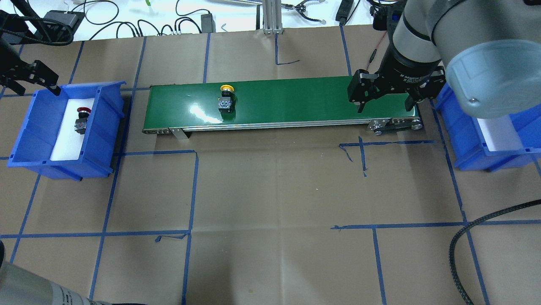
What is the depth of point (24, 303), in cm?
31.1
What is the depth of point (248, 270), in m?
0.748
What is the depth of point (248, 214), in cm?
80.8
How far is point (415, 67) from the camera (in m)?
0.412
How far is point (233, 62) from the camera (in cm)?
103.4
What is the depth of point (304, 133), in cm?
90.2
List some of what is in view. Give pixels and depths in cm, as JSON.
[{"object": "aluminium frame post", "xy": [272, 25], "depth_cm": 103.8}, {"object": "black power adapter", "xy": [208, 24], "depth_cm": 120.4}]
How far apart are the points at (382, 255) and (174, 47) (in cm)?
96.6
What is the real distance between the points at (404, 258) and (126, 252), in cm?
72.0
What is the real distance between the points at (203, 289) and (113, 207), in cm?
34.6
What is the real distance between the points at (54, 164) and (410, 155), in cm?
96.8
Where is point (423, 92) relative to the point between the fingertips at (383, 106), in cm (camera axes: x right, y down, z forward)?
5.1, -1.8, -5.0
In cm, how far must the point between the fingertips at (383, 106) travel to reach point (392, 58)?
16.3
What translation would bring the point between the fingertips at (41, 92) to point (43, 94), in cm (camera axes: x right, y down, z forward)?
-9.7, -2.2, 13.4
